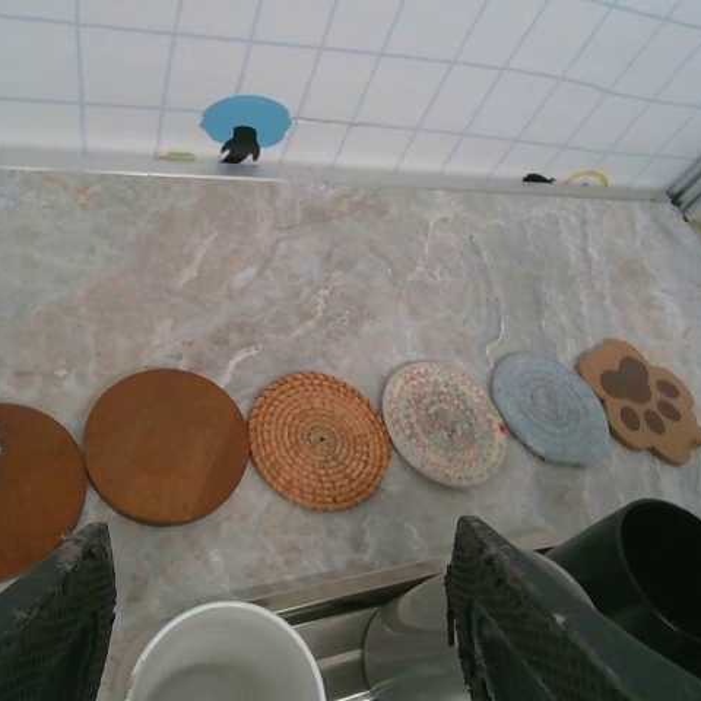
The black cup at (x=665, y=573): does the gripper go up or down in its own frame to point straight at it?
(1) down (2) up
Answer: 1
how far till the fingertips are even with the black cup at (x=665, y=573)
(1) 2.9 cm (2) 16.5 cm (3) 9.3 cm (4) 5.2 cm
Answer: 2
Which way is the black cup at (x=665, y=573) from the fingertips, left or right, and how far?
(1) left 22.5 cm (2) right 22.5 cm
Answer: 2
